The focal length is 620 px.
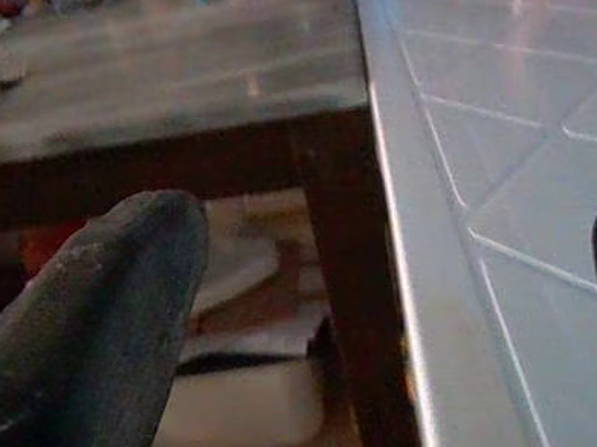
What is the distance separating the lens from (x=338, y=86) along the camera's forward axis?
43.8cm

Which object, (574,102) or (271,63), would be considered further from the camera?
(271,63)

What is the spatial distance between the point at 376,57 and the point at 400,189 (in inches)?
8.48

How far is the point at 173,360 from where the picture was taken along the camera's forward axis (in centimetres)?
9.2

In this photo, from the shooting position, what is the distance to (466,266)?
0.234 metres

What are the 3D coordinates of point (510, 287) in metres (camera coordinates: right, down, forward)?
(0.076, 0.023, 0.218)

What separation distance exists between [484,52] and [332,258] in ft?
0.701

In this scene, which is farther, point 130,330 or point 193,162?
point 193,162

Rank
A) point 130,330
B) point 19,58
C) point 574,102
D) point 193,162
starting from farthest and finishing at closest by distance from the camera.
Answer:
point 19,58
point 193,162
point 574,102
point 130,330

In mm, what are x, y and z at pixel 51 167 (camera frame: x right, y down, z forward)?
(-181, -42, 476)

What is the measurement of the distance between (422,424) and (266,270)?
2.609ft

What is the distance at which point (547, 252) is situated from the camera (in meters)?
0.230

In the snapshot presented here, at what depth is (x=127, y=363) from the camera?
0.074 metres

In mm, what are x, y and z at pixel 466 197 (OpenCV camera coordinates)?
(76, -12, 276)

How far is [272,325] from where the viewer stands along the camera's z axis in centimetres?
91.3

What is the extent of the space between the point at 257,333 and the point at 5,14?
1.836 ft

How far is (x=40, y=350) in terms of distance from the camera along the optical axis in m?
0.064

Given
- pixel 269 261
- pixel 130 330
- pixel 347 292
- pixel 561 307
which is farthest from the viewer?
pixel 269 261

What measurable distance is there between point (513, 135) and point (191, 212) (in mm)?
258

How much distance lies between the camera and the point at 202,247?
10.9 centimetres

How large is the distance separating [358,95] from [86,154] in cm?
20.3

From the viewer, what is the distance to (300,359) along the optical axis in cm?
91.1

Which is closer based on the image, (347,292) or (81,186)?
(81,186)
